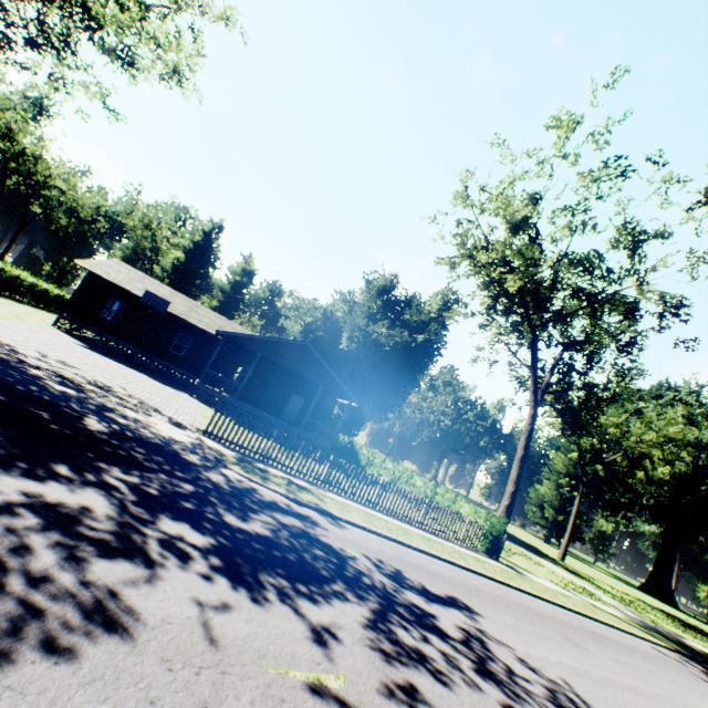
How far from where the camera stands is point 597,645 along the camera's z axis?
10602 mm

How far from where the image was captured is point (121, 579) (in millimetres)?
3748

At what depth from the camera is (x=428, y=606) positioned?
23.4 feet

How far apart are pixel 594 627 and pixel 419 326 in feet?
104

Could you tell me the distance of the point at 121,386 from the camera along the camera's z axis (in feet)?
47.6

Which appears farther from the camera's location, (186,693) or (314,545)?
(314,545)

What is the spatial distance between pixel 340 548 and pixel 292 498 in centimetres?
243

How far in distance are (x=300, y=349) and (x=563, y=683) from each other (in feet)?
69.4

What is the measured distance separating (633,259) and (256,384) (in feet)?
84.3

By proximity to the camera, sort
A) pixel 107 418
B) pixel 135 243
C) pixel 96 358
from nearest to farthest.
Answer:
pixel 107 418 < pixel 96 358 < pixel 135 243

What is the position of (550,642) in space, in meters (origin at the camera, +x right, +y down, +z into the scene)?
(4.82, 7.07, 8.69)

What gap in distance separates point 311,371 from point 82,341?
50.8ft

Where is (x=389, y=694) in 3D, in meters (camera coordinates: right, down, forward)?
(0.41, 3.87, 4.03)

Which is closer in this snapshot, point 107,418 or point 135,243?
point 107,418

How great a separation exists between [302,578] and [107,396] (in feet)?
31.6

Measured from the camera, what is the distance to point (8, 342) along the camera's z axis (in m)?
12.5

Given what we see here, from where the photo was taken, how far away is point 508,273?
21719 mm

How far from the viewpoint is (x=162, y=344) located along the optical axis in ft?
86.7

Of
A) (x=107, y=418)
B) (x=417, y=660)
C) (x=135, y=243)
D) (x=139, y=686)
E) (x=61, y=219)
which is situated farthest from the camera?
(x=135, y=243)

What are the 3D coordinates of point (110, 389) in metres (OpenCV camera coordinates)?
(-8.85, 1.30, 12.84)

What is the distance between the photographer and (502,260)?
20.5 meters

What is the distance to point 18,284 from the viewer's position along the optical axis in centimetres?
3022

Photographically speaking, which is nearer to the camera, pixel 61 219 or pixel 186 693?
pixel 186 693
